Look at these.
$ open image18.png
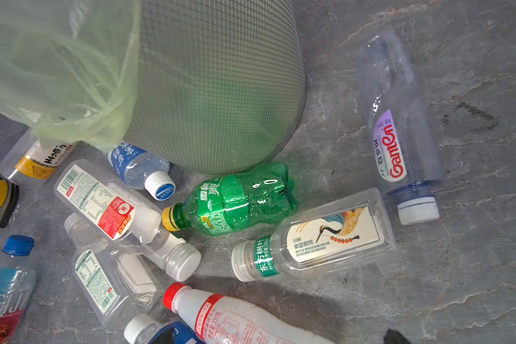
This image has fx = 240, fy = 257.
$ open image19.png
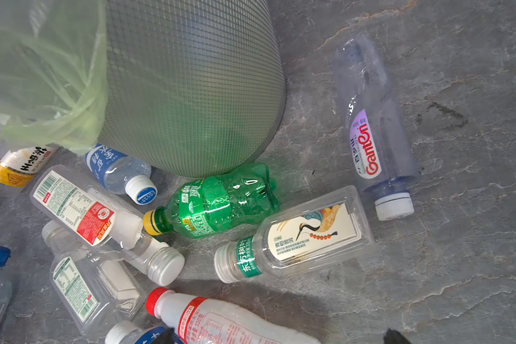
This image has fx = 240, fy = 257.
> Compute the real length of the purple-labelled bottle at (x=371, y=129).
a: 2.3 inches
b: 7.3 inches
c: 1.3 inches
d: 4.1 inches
b
